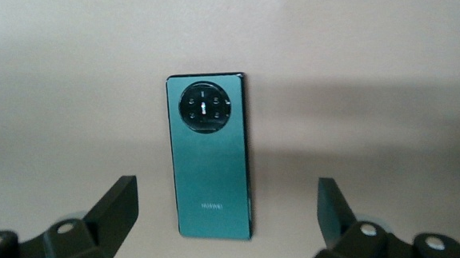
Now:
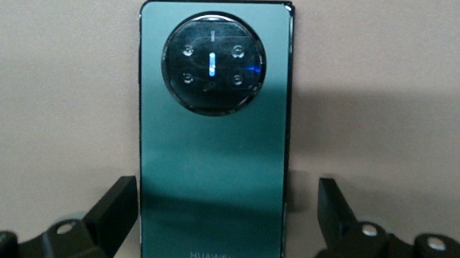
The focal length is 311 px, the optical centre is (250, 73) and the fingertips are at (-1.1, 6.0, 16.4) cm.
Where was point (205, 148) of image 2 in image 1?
[203, 149]
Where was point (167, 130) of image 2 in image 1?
[184, 141]
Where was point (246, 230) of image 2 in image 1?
[228, 190]
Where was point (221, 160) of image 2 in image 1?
[212, 155]
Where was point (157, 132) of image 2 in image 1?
[179, 142]
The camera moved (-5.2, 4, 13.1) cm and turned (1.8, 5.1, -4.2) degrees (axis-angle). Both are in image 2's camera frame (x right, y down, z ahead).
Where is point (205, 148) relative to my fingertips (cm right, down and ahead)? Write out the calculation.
Same point in image 1: (203, 149)
Lens distortion: small, but the parallax is too slight for a reliable depth
Depth by eye ≈ 14.4 cm
Right of the camera = (x - centre x) * depth / focal length = (205 - 250) * 14.4 / 311 = -2.1 cm
Down from the camera = (y - centre y) * depth / focal length = (148 - 73) * 14.4 / 311 = 3.5 cm
From the fingertips = (right, down, depth) - fingertips = (-2.1, 3.5, 14.4) - (-1.1, 6.0, 16.4) = (-1.0, -2.5, -2.0) cm
If I closed now, would that point be between the fingertips? no
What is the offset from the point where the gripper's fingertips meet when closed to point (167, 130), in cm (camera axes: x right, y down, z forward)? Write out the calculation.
Same point in image 1: (184, 141)
Lens distortion: small
With the camera's turn undone = (184, 141) rotated by (-1.8, -5.1, 4.2) degrees = (148, 147)
Parallax in x = 148 - 167 = -19 px
Pixels from centre = 148 - 250 = -102 px
Depth = (focal length * move right - pixels from centre * move ahead) / parallax = (311 * (-5.2) - (-102) * 13.1) / (-19) = (-1617.2 - (-1336.2)) / (-19) = -281 / (-19) = 14.8 cm
Right of the camera = (x - centre x) * depth / focal length = (167 - 250) * 14.8 / 311 = -3.9 cm
Down from the camera = (y - centre y) * depth / focal length = (130 - 73) * 14.8 / 311 = 2.7 cm
From the fingertips = (right, down, depth) - fingertips = (-3.9, 2.7, 14.8) - (-1.1, 6.0, 16.4) = (-2.8, -3.3, -1.6) cm
If I closed now, would that point be between the fingertips? no
